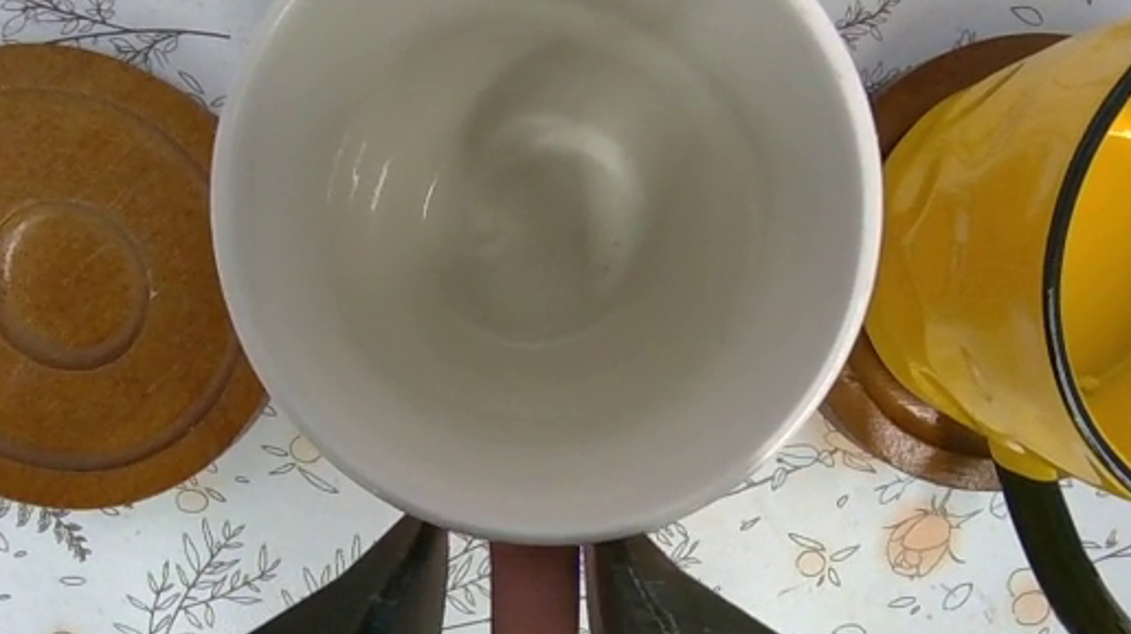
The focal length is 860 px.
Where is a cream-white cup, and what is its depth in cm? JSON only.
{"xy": [547, 209], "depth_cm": 15.1}
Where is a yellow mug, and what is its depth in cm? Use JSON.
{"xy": [1042, 308], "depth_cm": 12.5}
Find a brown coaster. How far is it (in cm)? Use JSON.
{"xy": [31, 317], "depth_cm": 20.9}
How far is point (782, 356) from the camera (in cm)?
11.5
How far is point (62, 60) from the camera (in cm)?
19.2
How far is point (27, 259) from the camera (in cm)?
20.6
